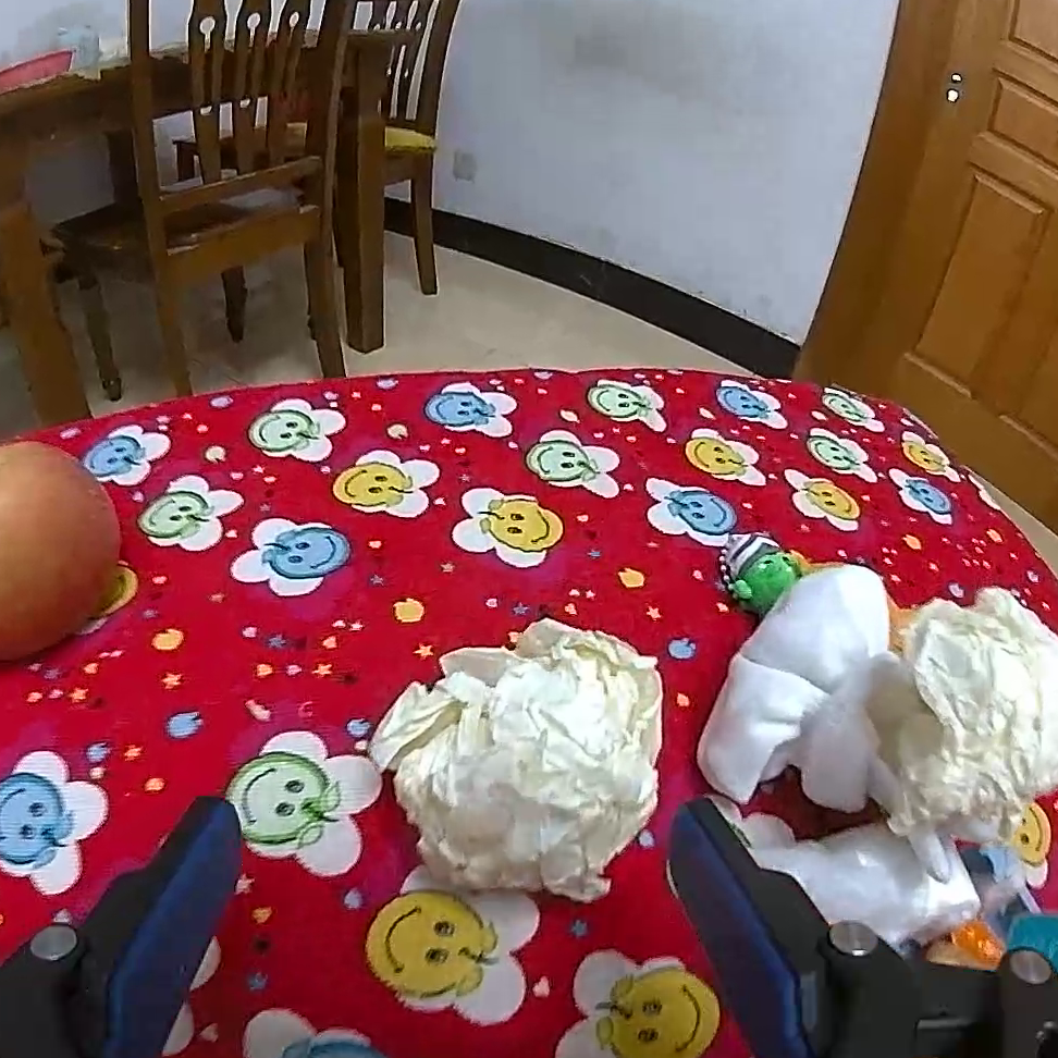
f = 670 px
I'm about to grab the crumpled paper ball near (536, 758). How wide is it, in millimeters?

Around 59mm across.

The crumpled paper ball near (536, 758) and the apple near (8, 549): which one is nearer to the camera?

The crumpled paper ball, by the look of it.

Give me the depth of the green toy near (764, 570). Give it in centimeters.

I'd estimate 20.4cm.

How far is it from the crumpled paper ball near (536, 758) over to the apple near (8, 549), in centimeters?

Best guess: 15.2cm.

